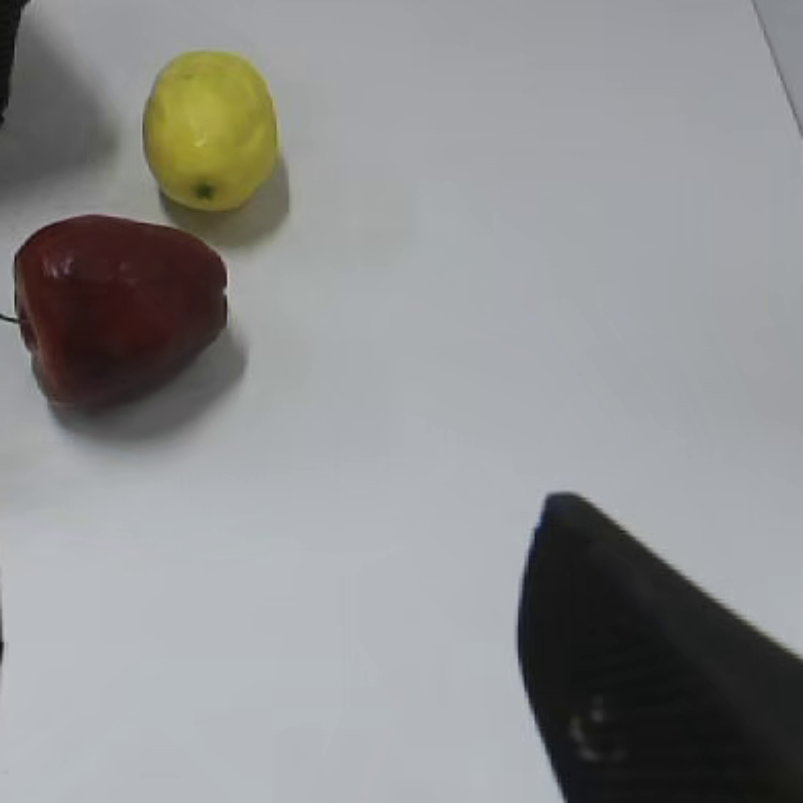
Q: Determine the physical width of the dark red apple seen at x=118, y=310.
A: 0.079 m
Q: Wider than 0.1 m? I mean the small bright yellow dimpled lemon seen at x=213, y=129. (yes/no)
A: no
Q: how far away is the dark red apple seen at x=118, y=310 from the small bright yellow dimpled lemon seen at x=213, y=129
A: 0.108 m
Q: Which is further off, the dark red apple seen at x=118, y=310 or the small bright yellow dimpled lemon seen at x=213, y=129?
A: the small bright yellow dimpled lemon
